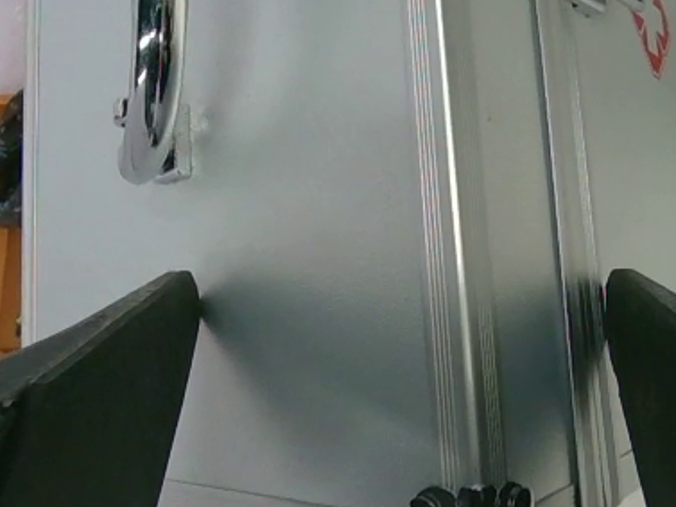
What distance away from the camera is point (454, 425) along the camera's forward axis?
119 millimetres

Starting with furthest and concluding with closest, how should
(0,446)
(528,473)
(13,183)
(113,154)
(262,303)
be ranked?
(13,183) > (113,154) > (262,303) > (528,473) > (0,446)

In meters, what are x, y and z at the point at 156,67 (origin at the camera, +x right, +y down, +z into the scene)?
(-0.037, -0.038, 0.144)

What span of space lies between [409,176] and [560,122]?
44mm

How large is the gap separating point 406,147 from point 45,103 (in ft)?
0.41

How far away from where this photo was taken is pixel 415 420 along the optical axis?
4.86 inches

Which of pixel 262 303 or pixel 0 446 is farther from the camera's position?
pixel 262 303

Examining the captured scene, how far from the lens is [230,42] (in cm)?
15.8

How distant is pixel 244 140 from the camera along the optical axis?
154 millimetres

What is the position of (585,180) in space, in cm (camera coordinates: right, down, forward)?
(5.6, -1.7, 15.4)

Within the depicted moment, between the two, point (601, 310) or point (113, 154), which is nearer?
point (601, 310)

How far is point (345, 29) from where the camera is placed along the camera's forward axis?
0.14 metres

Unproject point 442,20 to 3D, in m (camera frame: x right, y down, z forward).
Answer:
(0.019, -0.042, 0.123)

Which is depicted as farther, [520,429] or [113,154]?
[113,154]

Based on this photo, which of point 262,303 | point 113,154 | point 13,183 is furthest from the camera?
point 13,183

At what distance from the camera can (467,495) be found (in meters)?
0.12

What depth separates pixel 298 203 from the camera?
0.14m

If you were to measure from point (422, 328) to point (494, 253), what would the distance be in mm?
19

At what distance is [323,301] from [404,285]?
0.74 inches

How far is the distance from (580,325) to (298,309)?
2.31 inches

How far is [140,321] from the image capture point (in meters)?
0.12

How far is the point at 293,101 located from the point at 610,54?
0.09m

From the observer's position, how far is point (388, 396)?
0.13 m
